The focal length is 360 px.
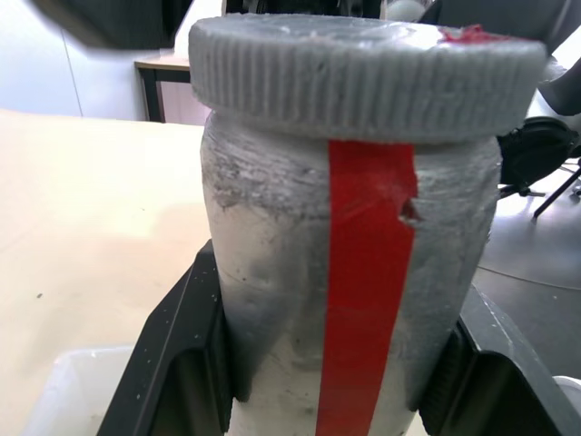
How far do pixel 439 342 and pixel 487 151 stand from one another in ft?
0.109

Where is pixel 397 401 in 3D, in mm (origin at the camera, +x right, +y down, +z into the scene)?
(20, 33, 65)

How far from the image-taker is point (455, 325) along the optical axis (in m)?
0.063

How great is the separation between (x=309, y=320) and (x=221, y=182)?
0.084 ft

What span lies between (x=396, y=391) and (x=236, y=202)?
0.044m

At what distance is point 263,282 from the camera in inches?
2.18

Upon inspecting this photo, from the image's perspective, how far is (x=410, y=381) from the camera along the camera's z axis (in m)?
0.063

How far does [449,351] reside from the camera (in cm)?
6.2

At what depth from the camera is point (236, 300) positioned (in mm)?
60

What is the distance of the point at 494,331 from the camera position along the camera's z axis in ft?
0.200

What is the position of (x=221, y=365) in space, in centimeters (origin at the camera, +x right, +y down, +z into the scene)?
(-1.2, 2.6, 6.4)

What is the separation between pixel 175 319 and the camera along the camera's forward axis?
0.204ft

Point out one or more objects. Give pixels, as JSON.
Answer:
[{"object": "grey ribbed lid", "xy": [363, 78]}, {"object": "red strip", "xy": [363, 300]}]

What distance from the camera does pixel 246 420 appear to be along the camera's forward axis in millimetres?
74

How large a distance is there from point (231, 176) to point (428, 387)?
2.13 inches
